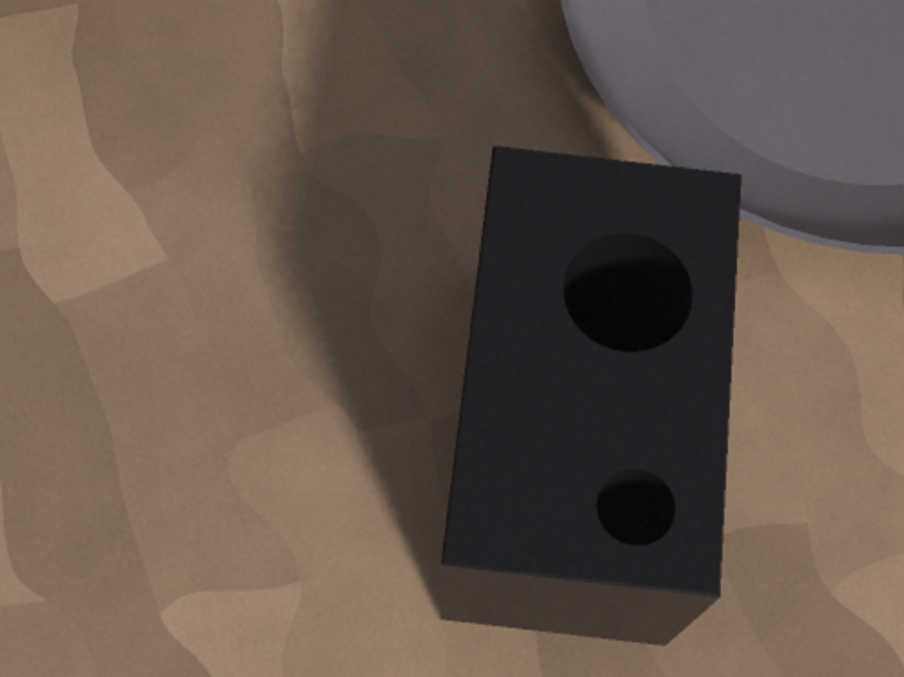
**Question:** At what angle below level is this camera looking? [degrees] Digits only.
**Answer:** 68

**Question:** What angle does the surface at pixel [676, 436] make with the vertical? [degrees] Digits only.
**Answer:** 90

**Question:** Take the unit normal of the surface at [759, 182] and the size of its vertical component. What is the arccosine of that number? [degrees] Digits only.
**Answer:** 18

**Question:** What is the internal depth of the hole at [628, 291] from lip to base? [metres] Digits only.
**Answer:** 0.042

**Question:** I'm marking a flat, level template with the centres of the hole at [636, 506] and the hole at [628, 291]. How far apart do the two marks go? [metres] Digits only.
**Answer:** 0.041

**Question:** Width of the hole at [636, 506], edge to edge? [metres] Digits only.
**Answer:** 0.014

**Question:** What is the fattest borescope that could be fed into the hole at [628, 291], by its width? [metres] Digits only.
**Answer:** 0.024

